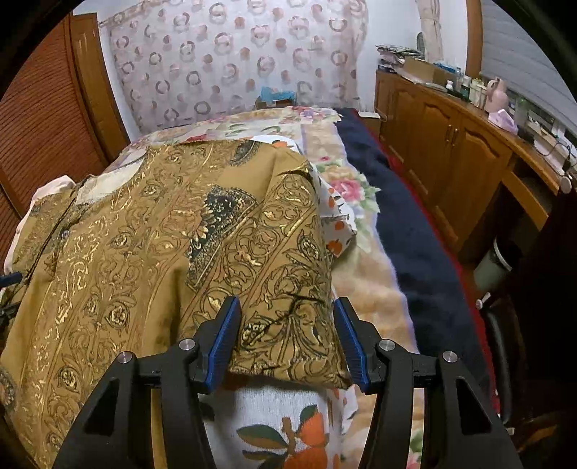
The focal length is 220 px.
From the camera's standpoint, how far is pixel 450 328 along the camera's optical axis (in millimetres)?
324

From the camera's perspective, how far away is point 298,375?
96mm

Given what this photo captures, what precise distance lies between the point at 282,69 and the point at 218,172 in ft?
6.00

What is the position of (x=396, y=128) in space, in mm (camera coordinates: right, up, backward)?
(843, 906, -1396)

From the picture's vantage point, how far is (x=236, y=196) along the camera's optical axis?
0.19m

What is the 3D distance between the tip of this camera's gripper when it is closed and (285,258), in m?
0.03

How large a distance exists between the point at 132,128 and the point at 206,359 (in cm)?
255.2

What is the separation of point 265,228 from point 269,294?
5.9 cm

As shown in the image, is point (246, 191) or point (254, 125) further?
point (254, 125)

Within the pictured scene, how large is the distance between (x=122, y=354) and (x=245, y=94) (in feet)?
6.76

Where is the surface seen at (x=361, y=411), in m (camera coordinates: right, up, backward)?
(0.118, -0.263, -0.270)

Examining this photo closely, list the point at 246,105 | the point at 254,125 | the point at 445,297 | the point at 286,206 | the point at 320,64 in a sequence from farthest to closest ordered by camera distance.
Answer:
the point at 246,105 → the point at 320,64 → the point at 254,125 → the point at 445,297 → the point at 286,206

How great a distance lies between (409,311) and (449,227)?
0.92m

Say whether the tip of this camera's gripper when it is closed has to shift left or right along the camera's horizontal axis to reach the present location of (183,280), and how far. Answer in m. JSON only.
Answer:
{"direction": "left", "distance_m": 0.071}

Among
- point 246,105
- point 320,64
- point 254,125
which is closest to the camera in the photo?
point 254,125

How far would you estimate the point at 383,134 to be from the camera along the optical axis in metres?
1.65

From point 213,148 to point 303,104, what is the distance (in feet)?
5.86

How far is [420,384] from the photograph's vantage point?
0.06 m

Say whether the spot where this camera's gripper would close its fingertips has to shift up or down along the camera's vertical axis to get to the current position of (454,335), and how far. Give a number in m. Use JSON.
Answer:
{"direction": "down", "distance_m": 0.135}

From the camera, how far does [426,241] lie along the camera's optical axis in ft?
1.53

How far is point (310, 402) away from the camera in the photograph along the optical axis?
106mm

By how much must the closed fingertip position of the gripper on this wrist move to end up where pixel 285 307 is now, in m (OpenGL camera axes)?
(-0.002, 0.002, 0.007)

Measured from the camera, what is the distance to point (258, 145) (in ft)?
0.82

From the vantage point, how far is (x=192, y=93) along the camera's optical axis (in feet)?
4.97

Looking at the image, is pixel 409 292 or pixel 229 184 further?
pixel 409 292

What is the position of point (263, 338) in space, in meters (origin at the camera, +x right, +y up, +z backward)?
(-0.012, -0.049, -0.111)
